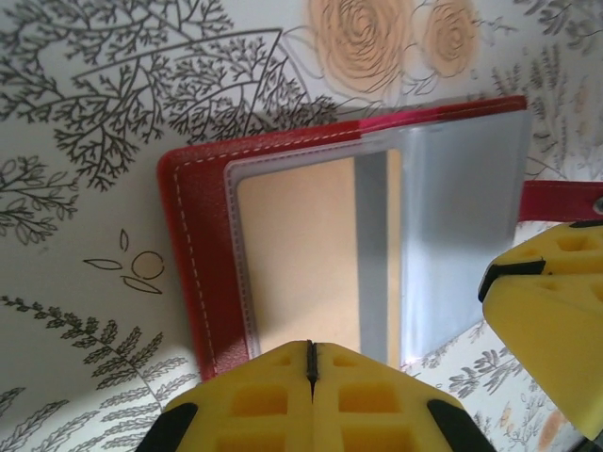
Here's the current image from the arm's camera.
**ok so the tan card seen at 292,254 and the spot at pixel 414,273, which one is further away from the camera in this shot**
The spot at pixel 414,273

**Distance from the tan card seen at 292,254 to the card holder seen at 200,264, in inches?**
1.0 inches

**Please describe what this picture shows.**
An open red card holder with clear plastic sleeves, one of which contains a tan card with a grey stripe, lies on a surface with a floral and leaf pattern, with yellow gripper fingers visible at the edge of the view.

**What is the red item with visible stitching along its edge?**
It is an open card holder.

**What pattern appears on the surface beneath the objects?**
The surface has a botanical pattern of flowers, leaves and branches on a pale background.

